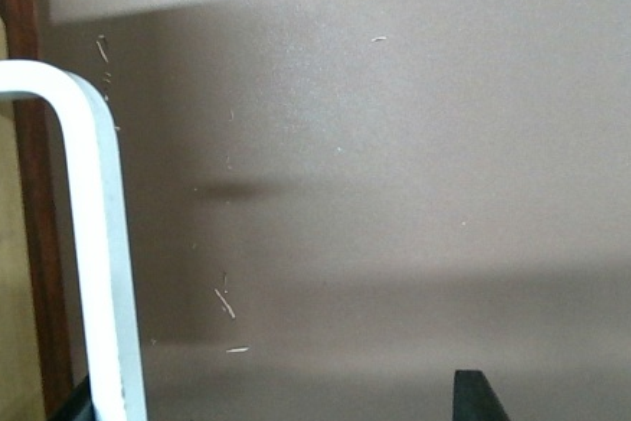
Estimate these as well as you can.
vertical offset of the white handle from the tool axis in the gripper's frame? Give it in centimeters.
8.6 cm up

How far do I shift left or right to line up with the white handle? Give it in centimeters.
6.4 cm to the left

